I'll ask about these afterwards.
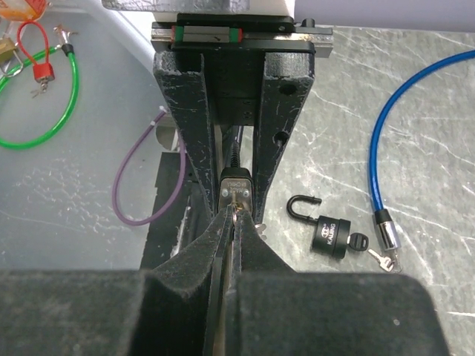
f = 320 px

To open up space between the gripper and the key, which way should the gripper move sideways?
Left.
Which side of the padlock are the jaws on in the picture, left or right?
Left.
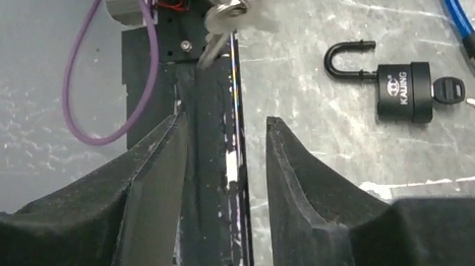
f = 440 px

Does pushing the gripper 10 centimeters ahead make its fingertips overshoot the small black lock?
No.
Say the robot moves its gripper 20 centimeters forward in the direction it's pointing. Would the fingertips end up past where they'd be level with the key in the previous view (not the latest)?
Yes.
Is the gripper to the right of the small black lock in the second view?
No.
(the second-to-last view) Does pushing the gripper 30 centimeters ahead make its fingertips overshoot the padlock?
Yes.
